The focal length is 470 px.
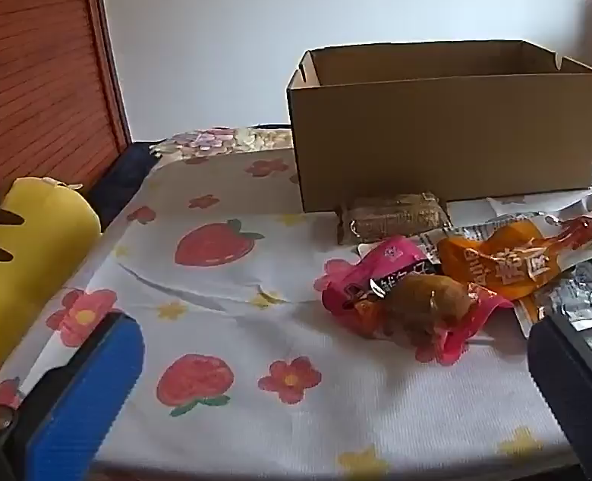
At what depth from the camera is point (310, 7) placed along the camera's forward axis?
1902 millimetres

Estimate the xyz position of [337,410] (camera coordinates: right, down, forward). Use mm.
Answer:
(21, 94, 244)

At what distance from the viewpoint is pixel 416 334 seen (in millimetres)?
284

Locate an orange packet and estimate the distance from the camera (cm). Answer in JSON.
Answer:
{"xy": [502, 261], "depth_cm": 28.7}

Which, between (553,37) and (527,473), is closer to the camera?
(527,473)

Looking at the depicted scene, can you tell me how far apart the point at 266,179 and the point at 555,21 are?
6.659 feet

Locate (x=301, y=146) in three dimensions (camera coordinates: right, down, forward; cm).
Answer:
(0.5, -8.3, 41.2)

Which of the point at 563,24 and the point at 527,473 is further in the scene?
the point at 563,24

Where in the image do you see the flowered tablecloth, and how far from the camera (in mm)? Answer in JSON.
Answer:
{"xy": [267, 287], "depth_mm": 352}

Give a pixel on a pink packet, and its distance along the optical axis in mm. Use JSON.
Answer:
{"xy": [381, 280], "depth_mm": 305}

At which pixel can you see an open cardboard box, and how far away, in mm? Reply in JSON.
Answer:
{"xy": [449, 124], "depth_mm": 386}

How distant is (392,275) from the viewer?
30.7cm

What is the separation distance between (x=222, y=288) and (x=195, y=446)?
0.147 metres

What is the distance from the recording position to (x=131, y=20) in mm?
1977

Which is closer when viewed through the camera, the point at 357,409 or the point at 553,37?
the point at 357,409

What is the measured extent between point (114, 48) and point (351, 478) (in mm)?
2323

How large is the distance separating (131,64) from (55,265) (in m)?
1.809

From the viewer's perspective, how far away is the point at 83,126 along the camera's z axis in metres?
1.043

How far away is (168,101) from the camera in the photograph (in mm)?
2190

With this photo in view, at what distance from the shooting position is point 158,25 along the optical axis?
1.986 meters

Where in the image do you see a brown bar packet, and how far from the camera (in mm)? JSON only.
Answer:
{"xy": [392, 215], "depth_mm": 383}

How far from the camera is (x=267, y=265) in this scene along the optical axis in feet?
1.236
